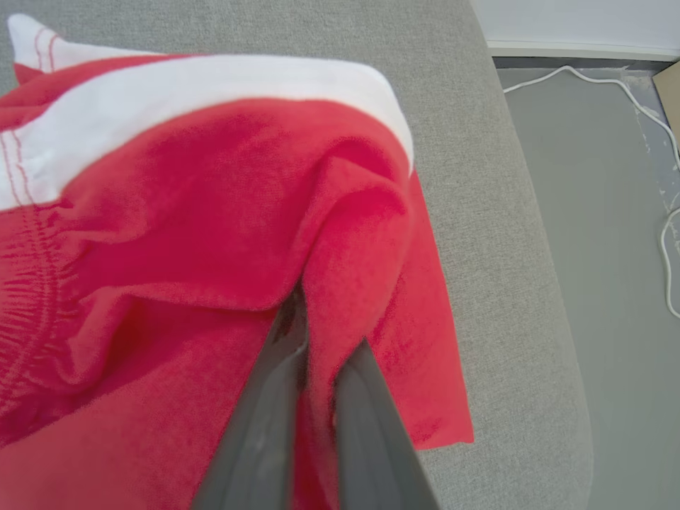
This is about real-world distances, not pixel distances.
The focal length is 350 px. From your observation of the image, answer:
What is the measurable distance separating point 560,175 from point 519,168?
52.5cm

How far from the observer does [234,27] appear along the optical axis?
8.27 inches

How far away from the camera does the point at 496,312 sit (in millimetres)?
232

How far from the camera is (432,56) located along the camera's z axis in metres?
0.256

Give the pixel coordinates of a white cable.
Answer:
(662, 246)

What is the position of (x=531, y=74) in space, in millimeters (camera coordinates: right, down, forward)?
(400, -378, 730)

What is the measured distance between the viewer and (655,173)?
2.436ft

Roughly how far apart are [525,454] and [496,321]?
84mm

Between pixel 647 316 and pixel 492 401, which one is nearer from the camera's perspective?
pixel 492 401

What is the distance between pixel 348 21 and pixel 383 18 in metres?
0.029

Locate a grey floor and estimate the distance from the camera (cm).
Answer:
[604, 213], 69.5 cm

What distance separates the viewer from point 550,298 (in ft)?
0.815

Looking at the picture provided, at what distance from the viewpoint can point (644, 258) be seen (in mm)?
706

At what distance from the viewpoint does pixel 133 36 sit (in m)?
0.190

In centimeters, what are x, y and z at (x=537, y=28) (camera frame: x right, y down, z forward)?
(34.7, -39.9, 60.9)

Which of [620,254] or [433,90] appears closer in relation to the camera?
[433,90]

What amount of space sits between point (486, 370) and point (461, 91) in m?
0.197

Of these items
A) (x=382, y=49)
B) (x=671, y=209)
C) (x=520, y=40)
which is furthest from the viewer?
(x=671, y=209)

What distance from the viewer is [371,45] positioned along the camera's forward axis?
240 millimetres
